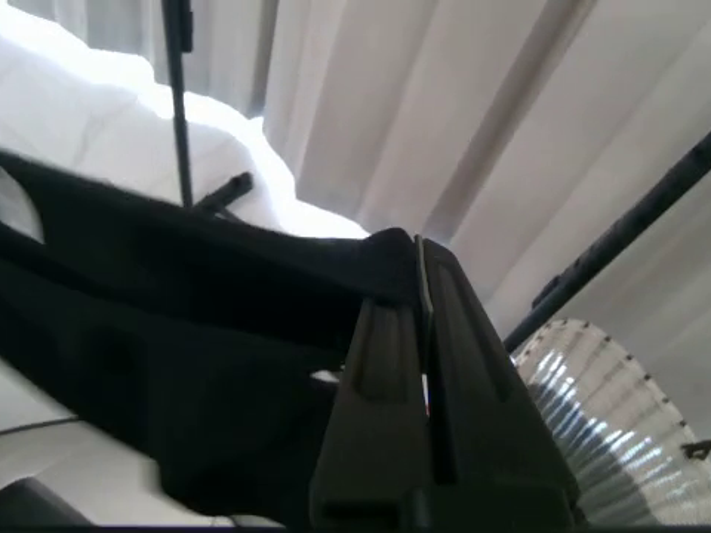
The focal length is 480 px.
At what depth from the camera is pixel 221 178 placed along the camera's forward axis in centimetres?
125.3

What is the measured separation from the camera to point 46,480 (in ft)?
1.917

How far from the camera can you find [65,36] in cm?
138.6

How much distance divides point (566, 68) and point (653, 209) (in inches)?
17.45

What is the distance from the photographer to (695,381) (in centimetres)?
98.9

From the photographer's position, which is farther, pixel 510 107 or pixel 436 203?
pixel 436 203

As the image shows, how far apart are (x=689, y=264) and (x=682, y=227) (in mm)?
80

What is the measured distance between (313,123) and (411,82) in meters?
0.304

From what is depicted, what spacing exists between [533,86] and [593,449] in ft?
2.076

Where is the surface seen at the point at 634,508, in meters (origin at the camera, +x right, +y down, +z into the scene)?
(0.418, 0.363, 0.693)

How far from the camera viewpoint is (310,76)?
3.758 feet

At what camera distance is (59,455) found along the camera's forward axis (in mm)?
603

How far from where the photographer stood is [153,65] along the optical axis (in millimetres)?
1387

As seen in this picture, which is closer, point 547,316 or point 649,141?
point 547,316

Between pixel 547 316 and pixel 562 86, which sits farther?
pixel 562 86

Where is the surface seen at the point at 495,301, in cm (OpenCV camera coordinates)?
(35.2, 8.8, 119.3)

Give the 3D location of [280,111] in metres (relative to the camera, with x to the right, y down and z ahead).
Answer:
(-0.196, -0.405, 1.255)

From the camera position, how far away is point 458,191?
1.098 meters

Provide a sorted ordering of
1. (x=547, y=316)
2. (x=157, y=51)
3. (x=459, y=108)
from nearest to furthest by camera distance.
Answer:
(x=547, y=316) → (x=459, y=108) → (x=157, y=51)

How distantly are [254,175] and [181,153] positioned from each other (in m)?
0.315

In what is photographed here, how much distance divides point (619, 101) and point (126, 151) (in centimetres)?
111.7

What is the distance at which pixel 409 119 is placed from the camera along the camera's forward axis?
1047 millimetres

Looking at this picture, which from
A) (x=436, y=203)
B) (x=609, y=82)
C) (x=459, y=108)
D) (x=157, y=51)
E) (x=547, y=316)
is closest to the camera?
(x=547, y=316)
